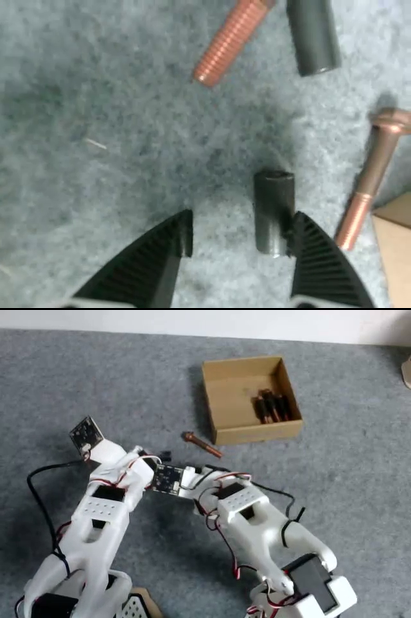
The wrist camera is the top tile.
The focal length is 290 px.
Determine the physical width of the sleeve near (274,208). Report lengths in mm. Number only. 18
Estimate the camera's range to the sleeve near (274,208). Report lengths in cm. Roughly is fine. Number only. 12
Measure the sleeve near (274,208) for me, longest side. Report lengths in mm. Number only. 38
